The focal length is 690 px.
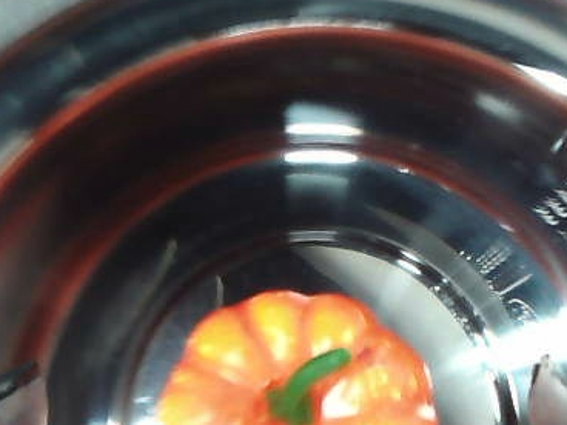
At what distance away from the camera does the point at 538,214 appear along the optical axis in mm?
225

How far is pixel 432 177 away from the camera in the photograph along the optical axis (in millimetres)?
240

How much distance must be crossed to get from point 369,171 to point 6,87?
4.72 inches

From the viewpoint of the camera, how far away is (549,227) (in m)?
0.225

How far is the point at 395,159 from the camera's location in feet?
0.783

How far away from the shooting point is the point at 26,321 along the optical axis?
0.204 meters

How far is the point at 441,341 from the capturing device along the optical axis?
259 mm

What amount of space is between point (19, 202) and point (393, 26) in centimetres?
11.1

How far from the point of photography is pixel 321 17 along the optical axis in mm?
192

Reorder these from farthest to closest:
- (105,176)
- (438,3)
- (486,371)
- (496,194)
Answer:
(486,371), (496,194), (105,176), (438,3)

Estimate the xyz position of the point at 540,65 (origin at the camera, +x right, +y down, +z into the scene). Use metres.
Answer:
(0.068, -0.039, 0.187)

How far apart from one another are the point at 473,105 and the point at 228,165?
8.2cm

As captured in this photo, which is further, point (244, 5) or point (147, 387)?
point (147, 387)

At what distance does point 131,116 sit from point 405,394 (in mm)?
108

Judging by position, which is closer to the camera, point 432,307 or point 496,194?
point 496,194

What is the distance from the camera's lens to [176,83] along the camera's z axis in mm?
200

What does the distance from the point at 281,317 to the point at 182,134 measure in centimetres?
7.4

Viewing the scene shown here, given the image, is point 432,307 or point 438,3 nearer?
point 438,3

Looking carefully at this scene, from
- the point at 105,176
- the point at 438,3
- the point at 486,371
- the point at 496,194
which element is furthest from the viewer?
the point at 486,371

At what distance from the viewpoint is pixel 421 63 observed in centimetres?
19.8

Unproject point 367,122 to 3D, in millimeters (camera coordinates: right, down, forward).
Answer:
(27, -29, 228)

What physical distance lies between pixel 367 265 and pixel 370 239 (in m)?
0.011

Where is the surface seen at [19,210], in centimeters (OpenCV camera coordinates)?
(-7.1, -0.1, 18.8)
